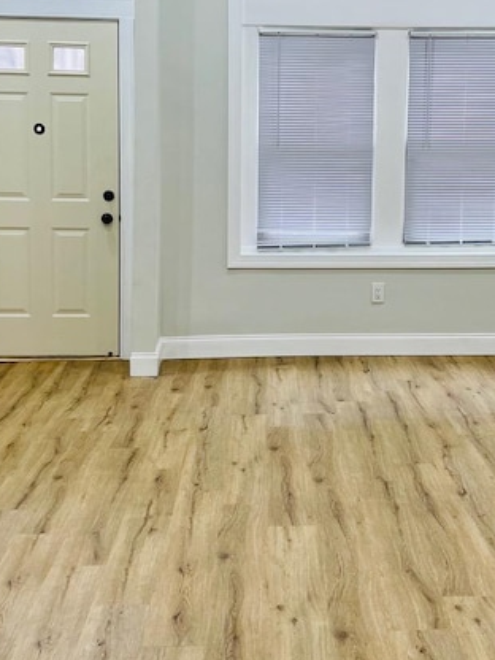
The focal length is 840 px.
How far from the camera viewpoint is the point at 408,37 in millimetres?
4770

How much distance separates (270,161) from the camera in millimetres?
4938

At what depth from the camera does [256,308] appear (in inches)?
200

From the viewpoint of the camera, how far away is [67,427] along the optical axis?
406 cm

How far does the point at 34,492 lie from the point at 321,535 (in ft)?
3.76

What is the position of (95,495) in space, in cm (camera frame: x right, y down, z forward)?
(-57, 61, 333)

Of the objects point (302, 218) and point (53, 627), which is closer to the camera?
point (53, 627)

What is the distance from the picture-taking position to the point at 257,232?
505cm

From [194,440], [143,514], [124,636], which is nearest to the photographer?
[124,636]

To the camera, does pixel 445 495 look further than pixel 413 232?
No

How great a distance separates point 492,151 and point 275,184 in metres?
1.34

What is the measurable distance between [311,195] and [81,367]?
168 centimetres

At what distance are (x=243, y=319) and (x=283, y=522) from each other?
2.18 metres

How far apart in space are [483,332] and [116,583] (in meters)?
3.14

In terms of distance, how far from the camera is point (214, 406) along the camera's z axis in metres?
4.28

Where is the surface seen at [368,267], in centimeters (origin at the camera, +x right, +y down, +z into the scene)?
(73, -38, 503)

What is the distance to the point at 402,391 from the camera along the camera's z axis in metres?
4.49

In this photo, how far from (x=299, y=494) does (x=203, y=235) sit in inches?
82.7

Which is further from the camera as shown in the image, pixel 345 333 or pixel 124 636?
pixel 345 333

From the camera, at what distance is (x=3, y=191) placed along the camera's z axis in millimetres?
4931

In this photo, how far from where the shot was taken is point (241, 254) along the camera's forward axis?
5.01m

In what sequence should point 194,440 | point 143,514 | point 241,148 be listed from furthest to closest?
point 241,148
point 194,440
point 143,514

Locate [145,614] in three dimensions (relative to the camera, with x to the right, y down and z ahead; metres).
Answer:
(-0.28, 0.80, 2.53)
